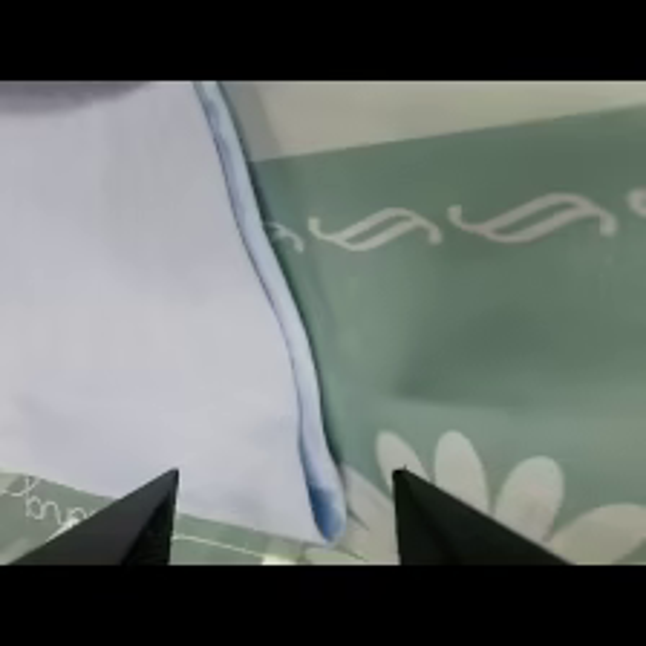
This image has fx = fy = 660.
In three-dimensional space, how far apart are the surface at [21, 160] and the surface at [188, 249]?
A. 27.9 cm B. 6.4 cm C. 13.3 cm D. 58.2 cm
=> B. 6.4 cm
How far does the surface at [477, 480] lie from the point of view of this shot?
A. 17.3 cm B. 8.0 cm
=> A. 17.3 cm
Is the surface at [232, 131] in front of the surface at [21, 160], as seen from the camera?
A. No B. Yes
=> B. Yes
